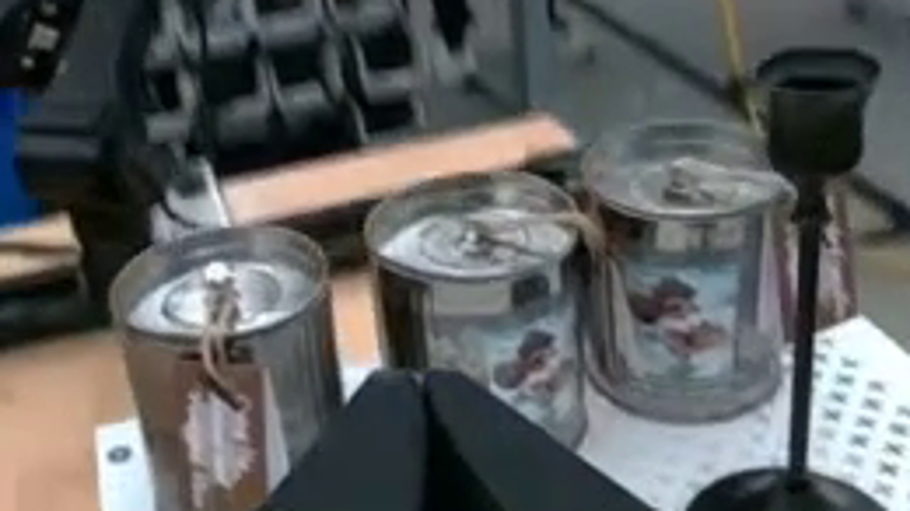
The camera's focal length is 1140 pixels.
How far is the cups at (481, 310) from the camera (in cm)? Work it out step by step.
True size ≈ 6.6 cm
Edge pixels: (384, 312), (577, 309)
Size in the image = √((577 - 384)² + (312 - 309)²) = 193 px
Distance from the camera = focal length · true size / size in the image = 1140 · 6.6 / 193 = 39.0 cm
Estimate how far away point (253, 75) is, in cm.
247.6
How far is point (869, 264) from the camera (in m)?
2.23
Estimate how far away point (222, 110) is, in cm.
246.6
